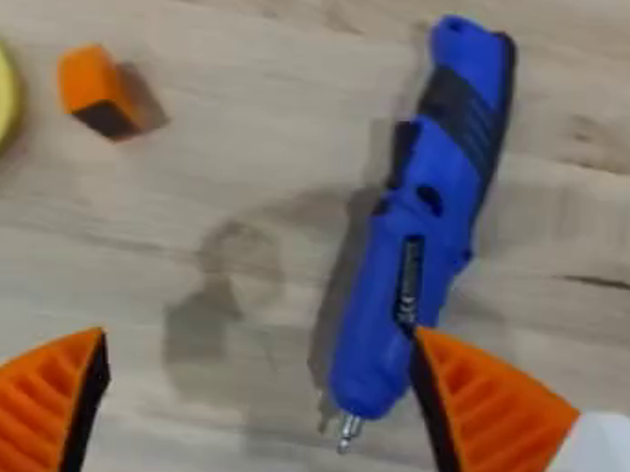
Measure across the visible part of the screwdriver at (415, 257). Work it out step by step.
True size ≈ 20.0 cm
Endpoints: (370, 419), (480, 26)
Size in pixels = sqrt((480 - 370)^2 + (419 - 26)^2) = 408 px
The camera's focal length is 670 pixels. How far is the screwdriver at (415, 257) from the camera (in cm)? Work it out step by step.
Depth = focal length * true size / size in pixels = 670 * 20.0 / 408 = 32.8 cm
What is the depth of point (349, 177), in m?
0.367
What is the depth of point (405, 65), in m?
0.360
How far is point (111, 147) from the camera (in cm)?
36.7
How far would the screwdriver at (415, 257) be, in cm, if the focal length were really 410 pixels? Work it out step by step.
Depth = focal length * true size / size in pixels = 410 * 20.0 / 408 = 20.1 cm
